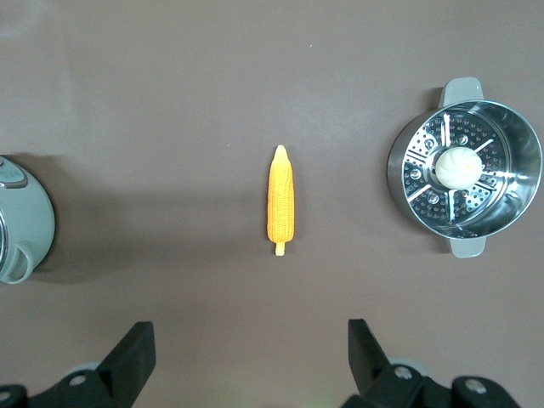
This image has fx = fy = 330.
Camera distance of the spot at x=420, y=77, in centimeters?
Its depth is about 59.8 cm.
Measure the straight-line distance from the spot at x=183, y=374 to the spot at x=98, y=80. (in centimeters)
Approximately 61.9 cm.
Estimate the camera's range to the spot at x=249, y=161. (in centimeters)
The spot at x=249, y=161 sits about 62.9 cm away.
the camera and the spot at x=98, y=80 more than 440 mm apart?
yes
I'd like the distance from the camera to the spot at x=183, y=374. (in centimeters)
Approximately 70.1 cm.
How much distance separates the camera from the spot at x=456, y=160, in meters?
It's 0.577 m away.
